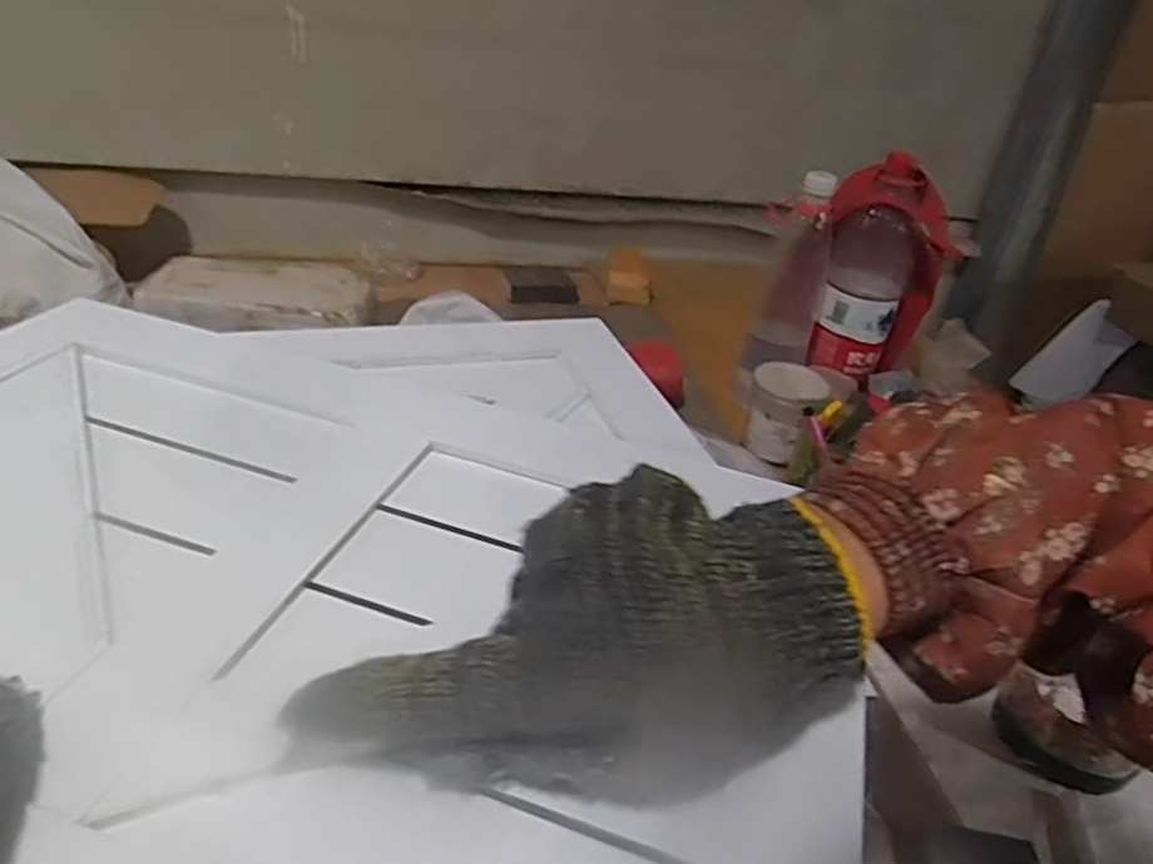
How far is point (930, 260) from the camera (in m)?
0.907
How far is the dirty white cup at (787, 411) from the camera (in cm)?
92.5
